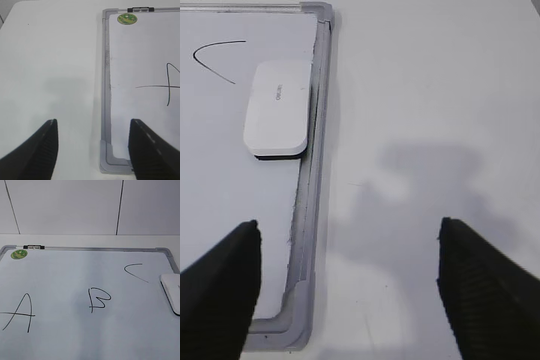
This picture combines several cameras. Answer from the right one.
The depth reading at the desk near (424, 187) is 36 cm.
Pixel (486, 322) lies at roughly 9 cm from the camera.
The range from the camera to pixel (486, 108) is 42 cm.
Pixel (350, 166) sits 38 cm from the camera.
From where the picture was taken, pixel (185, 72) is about 44 cm away.
